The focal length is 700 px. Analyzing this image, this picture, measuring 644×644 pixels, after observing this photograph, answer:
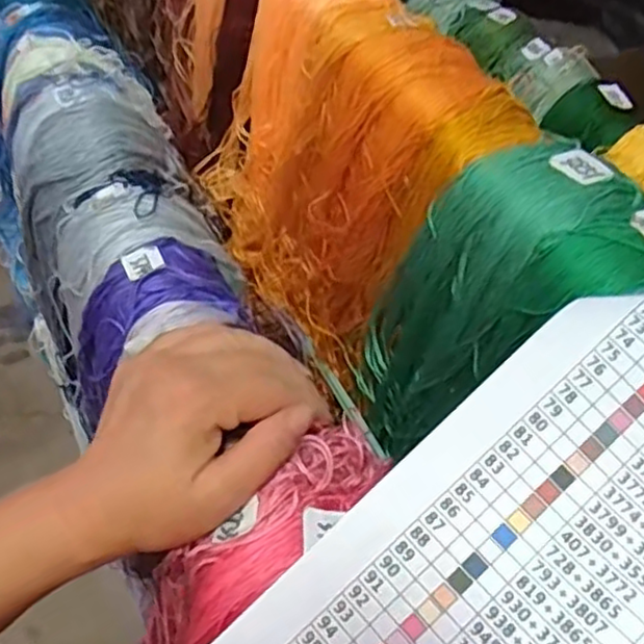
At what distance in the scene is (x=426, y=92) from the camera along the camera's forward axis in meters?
0.385

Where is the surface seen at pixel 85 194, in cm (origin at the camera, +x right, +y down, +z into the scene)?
(-13.9, -7.5, 41.5)

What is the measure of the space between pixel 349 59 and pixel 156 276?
7.19 inches

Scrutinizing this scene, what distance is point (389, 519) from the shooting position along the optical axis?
0.778 ft

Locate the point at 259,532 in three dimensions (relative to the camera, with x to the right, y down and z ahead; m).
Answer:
(-0.024, 0.080, 0.264)

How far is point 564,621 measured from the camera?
8.66 inches

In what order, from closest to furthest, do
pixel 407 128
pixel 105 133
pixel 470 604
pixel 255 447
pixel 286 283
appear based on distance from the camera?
pixel 470 604
pixel 255 447
pixel 407 128
pixel 105 133
pixel 286 283

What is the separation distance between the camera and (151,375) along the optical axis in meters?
0.284

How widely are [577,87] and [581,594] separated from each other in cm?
43.9

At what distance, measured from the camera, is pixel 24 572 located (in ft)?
0.850

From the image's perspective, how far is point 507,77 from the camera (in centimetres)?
59.6

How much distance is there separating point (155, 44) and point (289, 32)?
29.6 centimetres

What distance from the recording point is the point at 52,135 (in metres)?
0.442

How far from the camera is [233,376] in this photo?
0.284 meters

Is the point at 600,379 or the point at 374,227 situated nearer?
the point at 600,379

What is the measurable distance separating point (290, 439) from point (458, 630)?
0.097m

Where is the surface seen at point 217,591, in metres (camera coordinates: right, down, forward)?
(-0.038, 0.100, 0.256)

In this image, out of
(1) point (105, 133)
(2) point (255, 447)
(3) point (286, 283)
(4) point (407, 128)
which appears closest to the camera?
(2) point (255, 447)

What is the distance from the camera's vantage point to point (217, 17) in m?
0.579

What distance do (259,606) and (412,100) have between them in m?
0.274

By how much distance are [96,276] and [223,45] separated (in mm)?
268

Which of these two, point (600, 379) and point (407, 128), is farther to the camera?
point (407, 128)
